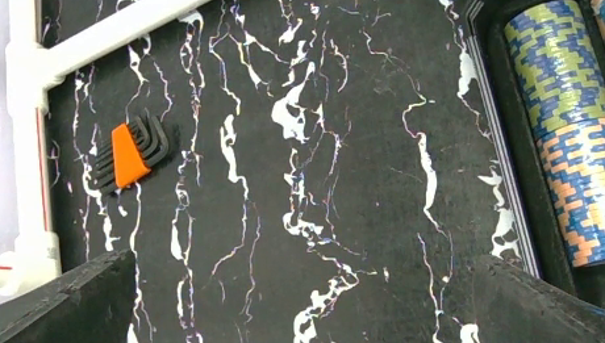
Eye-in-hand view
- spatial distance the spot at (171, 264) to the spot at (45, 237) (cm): 12
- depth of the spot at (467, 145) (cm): 34
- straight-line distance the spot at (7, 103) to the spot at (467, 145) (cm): 43
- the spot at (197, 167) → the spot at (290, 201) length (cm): 9
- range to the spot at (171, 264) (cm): 43
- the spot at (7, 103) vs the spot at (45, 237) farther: spot at (7, 103)
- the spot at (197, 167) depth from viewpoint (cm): 44
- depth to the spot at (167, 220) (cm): 44
